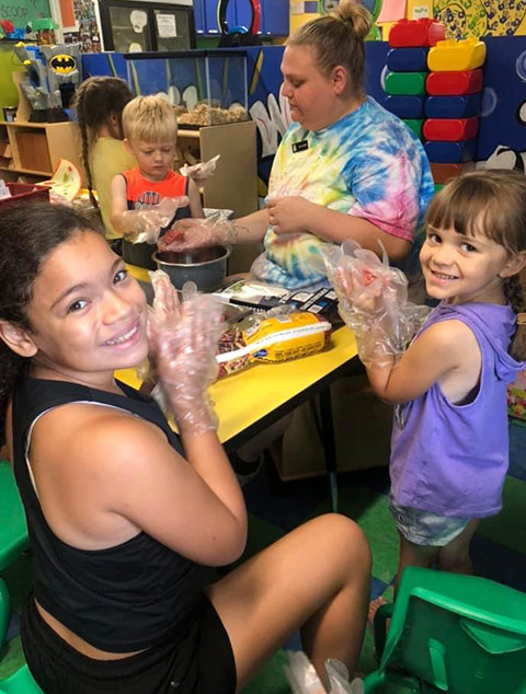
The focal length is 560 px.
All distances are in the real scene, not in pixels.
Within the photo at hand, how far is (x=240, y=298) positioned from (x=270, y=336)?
29 cm

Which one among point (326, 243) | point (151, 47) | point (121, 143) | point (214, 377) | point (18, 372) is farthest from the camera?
point (151, 47)

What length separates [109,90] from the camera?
7.91 ft

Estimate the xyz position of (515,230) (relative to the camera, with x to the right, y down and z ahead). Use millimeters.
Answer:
(457, -211, 1014)

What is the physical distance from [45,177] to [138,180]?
2.34 m

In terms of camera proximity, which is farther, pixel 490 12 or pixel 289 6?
pixel 289 6

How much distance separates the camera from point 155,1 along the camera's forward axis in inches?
155

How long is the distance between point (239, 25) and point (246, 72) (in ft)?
3.71

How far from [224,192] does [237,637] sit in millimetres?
2550

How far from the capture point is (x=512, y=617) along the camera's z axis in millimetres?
750

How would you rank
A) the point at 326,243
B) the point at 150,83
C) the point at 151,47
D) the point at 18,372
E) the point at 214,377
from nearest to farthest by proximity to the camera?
the point at 18,372
the point at 214,377
the point at 326,243
the point at 150,83
the point at 151,47

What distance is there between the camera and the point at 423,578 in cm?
96

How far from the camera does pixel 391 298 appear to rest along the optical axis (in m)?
1.21

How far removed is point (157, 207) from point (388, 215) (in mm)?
775

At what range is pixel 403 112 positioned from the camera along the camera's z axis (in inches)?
101

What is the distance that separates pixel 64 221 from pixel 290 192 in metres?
0.96

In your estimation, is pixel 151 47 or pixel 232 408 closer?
pixel 232 408

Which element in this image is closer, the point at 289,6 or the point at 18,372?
the point at 18,372

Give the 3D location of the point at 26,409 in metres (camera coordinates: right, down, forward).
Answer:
(-0.33, 0.09, 0.78)

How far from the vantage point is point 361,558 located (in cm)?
104

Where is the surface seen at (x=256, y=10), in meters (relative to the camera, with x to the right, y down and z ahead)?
(-0.04, -2.43, 4.05)

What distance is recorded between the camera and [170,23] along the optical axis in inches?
155

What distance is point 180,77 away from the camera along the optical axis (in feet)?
10.0
